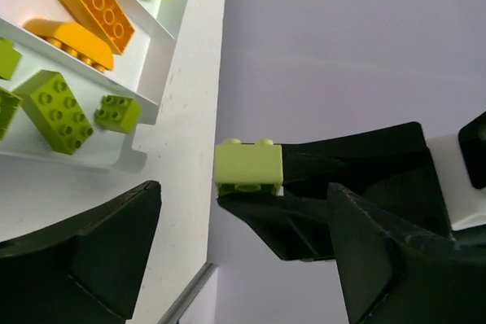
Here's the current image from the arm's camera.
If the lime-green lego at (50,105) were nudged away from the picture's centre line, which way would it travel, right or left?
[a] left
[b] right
a
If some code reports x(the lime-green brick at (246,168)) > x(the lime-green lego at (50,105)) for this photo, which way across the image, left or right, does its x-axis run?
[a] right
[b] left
a
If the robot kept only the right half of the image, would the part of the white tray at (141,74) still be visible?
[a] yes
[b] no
b
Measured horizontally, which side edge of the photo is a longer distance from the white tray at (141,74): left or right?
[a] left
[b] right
b
